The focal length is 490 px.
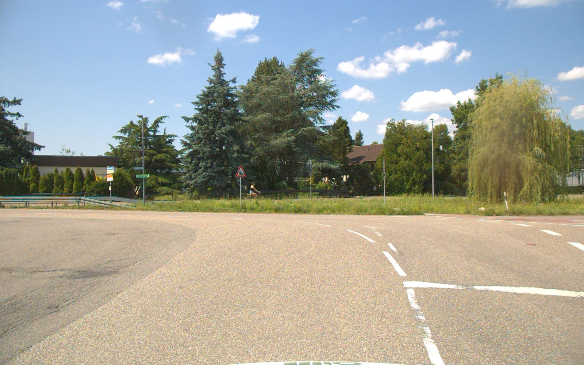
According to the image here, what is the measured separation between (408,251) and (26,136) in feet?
160

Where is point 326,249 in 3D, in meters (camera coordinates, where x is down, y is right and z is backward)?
(1.45, 0.64, -10.65)

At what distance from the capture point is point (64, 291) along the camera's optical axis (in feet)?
22.9

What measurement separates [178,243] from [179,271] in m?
3.63

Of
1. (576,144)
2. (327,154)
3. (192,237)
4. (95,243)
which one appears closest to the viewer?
(95,243)

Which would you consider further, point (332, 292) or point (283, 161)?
point (283, 161)

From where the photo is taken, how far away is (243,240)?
40.3 ft

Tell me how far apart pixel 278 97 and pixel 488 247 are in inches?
1778

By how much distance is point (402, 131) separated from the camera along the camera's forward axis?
59178mm

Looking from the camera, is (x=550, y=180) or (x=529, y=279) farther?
(x=550, y=180)

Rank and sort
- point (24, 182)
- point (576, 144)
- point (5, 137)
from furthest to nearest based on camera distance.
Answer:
point (576, 144) > point (5, 137) > point (24, 182)

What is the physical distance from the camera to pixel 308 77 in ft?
194

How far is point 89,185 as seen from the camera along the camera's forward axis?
45.4 m

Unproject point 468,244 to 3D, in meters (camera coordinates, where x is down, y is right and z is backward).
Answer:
(1.48, 4.12, -11.78)

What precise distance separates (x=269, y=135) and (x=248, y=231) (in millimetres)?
41847

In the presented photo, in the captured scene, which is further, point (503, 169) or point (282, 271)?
point (503, 169)

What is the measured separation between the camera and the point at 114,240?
12446 mm

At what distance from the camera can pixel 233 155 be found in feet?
157

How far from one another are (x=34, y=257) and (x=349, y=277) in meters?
6.65

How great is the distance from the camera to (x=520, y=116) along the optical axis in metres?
35.5

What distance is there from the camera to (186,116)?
4958cm

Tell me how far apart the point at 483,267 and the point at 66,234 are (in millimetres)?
11607

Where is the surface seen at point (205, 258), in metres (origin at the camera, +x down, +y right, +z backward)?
(1.46, -1.79, -9.61)
